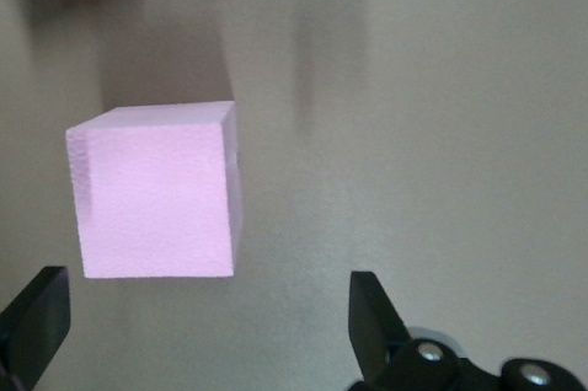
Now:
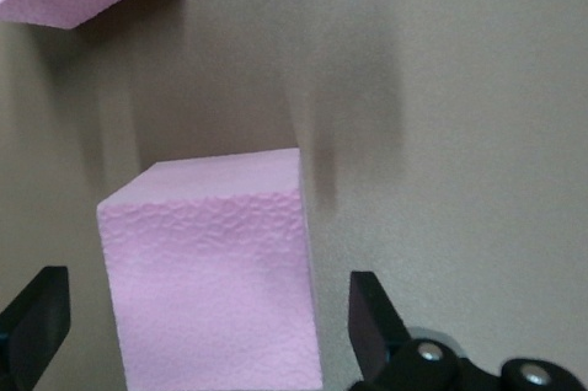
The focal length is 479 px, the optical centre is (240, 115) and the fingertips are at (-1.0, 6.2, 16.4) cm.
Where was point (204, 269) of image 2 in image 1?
[147, 183]
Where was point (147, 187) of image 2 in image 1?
[106, 121]
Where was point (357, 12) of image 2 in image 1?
out of view
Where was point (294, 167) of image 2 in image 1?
[223, 111]
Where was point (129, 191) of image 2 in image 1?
[93, 123]
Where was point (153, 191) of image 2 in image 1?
[111, 123]
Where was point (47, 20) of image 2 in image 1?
out of view
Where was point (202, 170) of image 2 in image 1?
[152, 112]
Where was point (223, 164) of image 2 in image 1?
[169, 109]
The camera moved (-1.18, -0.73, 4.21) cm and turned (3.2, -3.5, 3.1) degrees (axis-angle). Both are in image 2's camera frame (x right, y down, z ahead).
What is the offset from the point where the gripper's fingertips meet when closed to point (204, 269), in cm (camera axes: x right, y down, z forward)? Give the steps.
In image 1: (147, 183)
Lens distortion: small
With the camera's turn undone = (147, 183) rotated by (-3.2, 3.5, -3.1) degrees = (181, 214)
Parallax in y = 214 - 269 = -55 px
Pixels from centre = 214 - 115 = 99 px
Depth = (focal length * move down - pixels from centre * move ahead) / parallax = (479 * (-0.73) - 99 * 4.21) / (-55) = (-349.67 - 416.79) / (-55) = -766.46 / (-55) = 13.9 cm
Right of the camera = (x - centre x) * depth / focal length = (204 - 240) * 13.9 / 479 = -1.0 cm
Down from the camera = (y - centre y) * depth / focal length = (269 - 115) * 13.9 / 479 = 4.5 cm
From the fingertips = (right, down, depth) - fingertips = (-1.0, 4.5, 13.9) - (-1.0, 6.2, 16.4) = (0.0, -1.7, -2.5) cm
Is that point where the fingertips would close? no
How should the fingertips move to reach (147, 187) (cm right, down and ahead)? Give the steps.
In image 1: (106, 121)
Lens distortion: small
With the camera's turn undone = (106, 121) rotated by (-3.2, 3.5, -3.1) degrees = (138, 154)
Parallax in y = 154 - 187 = -33 px
Pixels from centre = 154 - 115 = 39 px
Depth = (focal length * move down - pixels from centre * move ahead) / parallax = (479 * (-0.73) - 39 * 4.21) / (-33) = (-349.67 - 164.19) / (-33) = -513.86 / (-33) = 15.6 cm
Right of the camera = (x - centre x) * depth / focal length = (147 - 240) * 15.6 / 479 = -3.0 cm
Down from the camera = (y - centre y) * depth / focal length = (187 - 115) * 15.6 / 479 = 2.3 cm
From the fingertips = (right, down, depth) - fingertips = (-3.0, 2.3, 15.6) - (-1.0, 6.2, 16.4) = (-2.0, -3.9, -0.8) cm
Is that point where the fingertips would close? no
